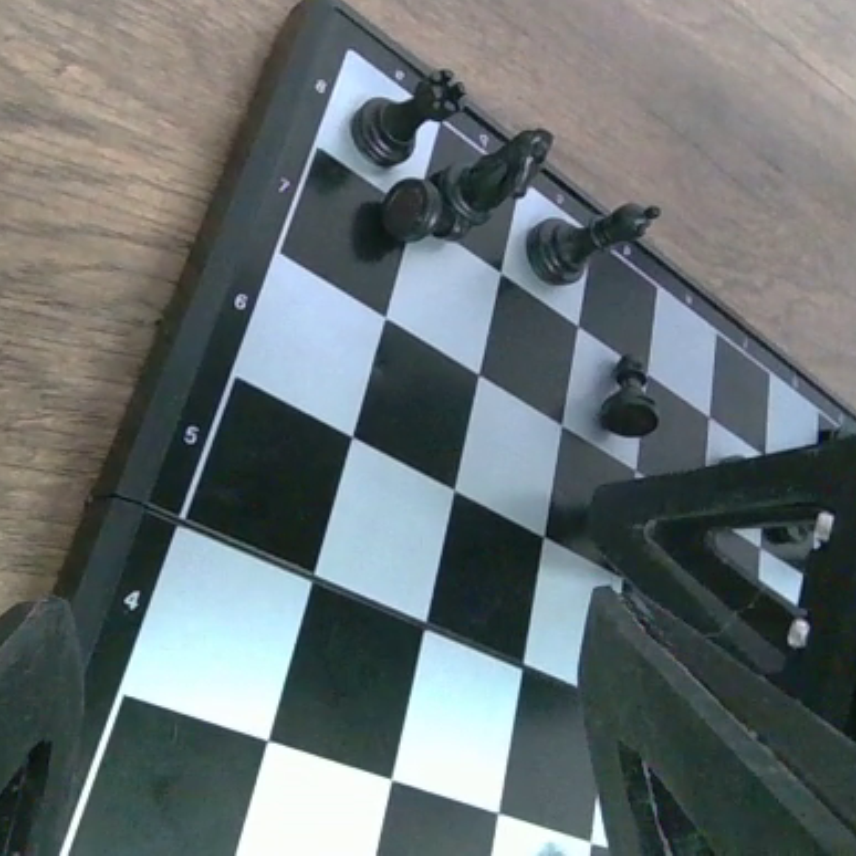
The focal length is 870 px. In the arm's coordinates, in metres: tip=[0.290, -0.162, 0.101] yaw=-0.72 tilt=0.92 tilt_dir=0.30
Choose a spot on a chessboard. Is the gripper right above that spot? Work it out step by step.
Chessboard: at (321, 585)
Where the gripper would land: (92, 634)
Offset right in the picture ≈ 0.048 m
Offset up in the picture ≈ 0.009 m
Picture right, in the arm's axes = (cos(yaw), sin(yaw)) = (cos(-0.72), sin(-0.72)) = (0.752, -0.659)
Picture up, in the arm's axes = (-sin(yaw), cos(yaw)) = (0.659, 0.752)
Move = offset right · picture right + offset up · picture up = 0.048 · (0.752, -0.659) + 0.009 · (0.659, 0.752) = (0.042, -0.025) m
New position = tip + move = (0.290, -0.162) + (0.042, -0.025) = (0.332, -0.187) m
Length of the move = √(0.042² + (-0.025)²) = 0.049 m
Lined up (within 0.02 m)? 0.049 ≥ 0.02, so no
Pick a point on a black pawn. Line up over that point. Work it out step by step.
Black pawn: at (385, 127)
Where the gripper would land: (92, 634)
Offset right in the picture ≈ 0.061 m
Offset up in the picture ≈ 0.117 m
Picture right, in the arm's axes = (cos(yaw), sin(yaw)) = (cos(-0.72), sin(-0.72)) = (0.752, -0.659)
Picture up, in the arm's axes = (-sin(yaw), cos(yaw)) = (0.659, 0.752)
Move = offset right · picture right + offset up · picture up = 0.061 · (0.752, -0.659) + 0.117 · (0.659, 0.752) = (0.123, 0.048) m
New position = tip + move = (0.290, -0.162) + (0.123, 0.048) = (0.413, -0.114) m
Length of the move = √(0.123² + 0.048²) = 0.132 m
Already lined up (within 0.02 m)? 0.132 ≥ 0.02, so no
